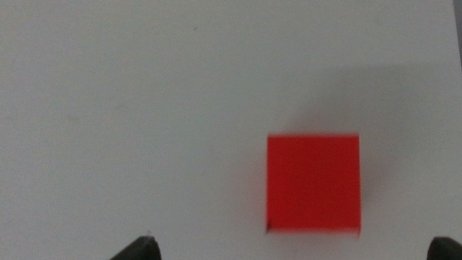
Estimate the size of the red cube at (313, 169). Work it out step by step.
Physical size: about 5.2 cm
Opposite edges: (313, 134), (313, 232)
Size in the image = 232 - 134 = 98 px
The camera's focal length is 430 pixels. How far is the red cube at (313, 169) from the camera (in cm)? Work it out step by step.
Distance from the camera = focal length * physical size / size in the image = 430 * 5.2 / 98 = 22.8 cm
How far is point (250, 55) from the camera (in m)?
0.287
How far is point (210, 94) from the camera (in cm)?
28.4
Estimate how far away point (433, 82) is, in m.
0.286
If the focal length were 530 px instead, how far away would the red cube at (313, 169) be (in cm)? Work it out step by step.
Distance from the camera = focal length * physical size / size in the image = 530 * 5.2 / 98 = 28.1 cm
